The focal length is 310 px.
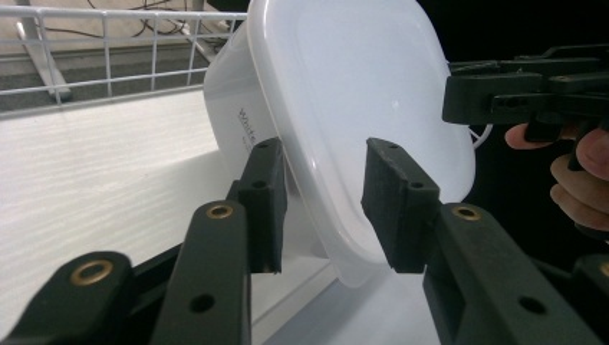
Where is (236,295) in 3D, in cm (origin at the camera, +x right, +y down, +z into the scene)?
(-1.1, 2.1, 5.2)

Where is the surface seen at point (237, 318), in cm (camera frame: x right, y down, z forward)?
(-1.0, 2.3, 4.8)

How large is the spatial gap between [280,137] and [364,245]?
0.059 meters

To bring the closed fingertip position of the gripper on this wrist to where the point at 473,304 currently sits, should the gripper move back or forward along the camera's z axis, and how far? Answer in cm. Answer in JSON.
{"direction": "back", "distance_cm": 5.4}

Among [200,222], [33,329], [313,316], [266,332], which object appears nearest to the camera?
[33,329]

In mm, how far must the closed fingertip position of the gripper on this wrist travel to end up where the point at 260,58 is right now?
57

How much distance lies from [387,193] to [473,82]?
9.7 cm

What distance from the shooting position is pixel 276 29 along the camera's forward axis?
0.432 feet

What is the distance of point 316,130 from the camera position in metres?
0.135

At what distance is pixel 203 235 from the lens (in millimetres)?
68

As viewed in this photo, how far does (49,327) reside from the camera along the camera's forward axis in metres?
0.047

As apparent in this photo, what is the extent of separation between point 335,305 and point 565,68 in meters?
0.310

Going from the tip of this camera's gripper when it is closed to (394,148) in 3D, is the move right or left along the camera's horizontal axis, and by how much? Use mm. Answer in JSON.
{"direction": "right", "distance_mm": 20}

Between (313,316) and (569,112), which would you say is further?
(313,316)

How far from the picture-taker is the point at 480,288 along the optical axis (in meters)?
0.056

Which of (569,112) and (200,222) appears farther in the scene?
(569,112)

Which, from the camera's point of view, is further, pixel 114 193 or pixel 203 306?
pixel 114 193

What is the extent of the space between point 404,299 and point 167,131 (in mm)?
363

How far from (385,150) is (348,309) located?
0.318 m

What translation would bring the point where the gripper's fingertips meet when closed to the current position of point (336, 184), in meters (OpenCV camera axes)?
(0.004, 0.003, 0.027)

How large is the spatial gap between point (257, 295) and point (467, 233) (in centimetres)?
29.6

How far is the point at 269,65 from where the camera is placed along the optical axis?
125 millimetres

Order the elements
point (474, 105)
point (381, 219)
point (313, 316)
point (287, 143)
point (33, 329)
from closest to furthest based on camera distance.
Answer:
1. point (33, 329)
2. point (381, 219)
3. point (287, 143)
4. point (474, 105)
5. point (313, 316)

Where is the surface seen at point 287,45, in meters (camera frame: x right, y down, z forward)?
(-0.007, -0.055, 0.135)

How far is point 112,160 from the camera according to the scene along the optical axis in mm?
159

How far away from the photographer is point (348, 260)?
139 millimetres

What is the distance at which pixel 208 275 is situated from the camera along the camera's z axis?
0.186 feet
